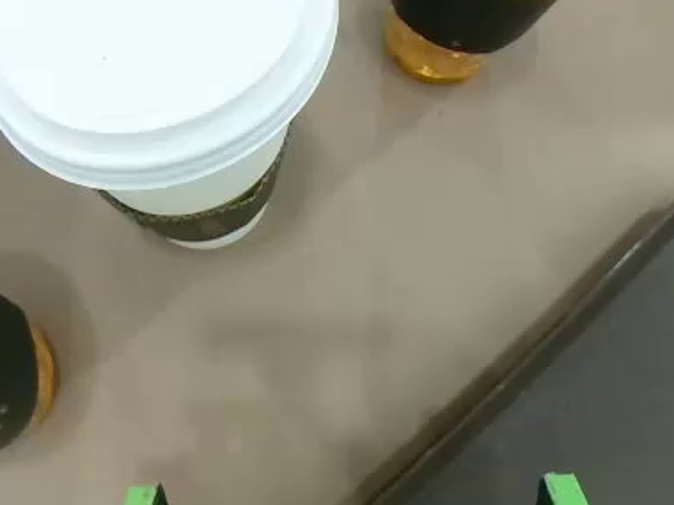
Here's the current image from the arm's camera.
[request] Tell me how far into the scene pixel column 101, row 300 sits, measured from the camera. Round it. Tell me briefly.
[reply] Measured from the camera, pixel column 101, row 300 is 11 in away.
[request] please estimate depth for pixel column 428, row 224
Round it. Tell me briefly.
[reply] The distance between the lens and pixel column 428, row 224 is 12 in.
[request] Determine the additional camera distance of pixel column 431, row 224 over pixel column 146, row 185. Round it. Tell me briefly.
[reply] The depth of pixel column 431, row 224 exceeds that of pixel column 146, row 185 by 6 in.
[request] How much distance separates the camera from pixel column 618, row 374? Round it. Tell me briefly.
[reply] The range from the camera to pixel column 618, row 374 is 12 in.
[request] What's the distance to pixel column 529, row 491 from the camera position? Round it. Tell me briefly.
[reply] Pixel column 529, row 491 lies at roughly 11 in from the camera.
